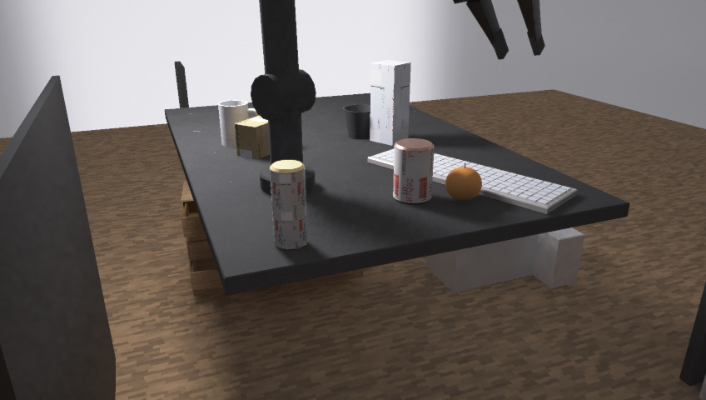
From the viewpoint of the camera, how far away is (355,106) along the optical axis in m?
1.49

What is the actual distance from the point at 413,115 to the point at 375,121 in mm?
325

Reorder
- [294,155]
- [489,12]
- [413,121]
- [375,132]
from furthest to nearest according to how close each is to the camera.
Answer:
[413,121] > [375,132] > [294,155] > [489,12]

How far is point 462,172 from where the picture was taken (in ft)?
3.37

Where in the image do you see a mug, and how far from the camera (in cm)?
(232, 117), 135.9 cm

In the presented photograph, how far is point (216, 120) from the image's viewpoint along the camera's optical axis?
64.69 inches

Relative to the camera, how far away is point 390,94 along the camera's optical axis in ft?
4.44

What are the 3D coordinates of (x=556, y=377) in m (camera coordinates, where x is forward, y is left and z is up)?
(1.931, -0.712, -0.621)

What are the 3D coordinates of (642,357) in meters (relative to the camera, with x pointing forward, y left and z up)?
(2.032, -1.064, -0.580)

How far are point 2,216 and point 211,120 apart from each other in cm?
89.2

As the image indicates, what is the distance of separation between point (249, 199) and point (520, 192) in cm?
51.9

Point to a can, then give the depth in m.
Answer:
(289, 204), 0.833 m

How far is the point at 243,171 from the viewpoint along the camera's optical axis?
1.22m

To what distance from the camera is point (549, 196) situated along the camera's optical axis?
1.03 metres

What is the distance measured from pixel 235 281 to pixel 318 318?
4.973 ft

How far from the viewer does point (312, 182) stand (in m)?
1.10

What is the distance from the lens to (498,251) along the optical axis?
8.046 ft

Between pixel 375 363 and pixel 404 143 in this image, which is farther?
pixel 375 363

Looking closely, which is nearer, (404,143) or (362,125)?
(404,143)

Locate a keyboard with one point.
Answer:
[496,183]
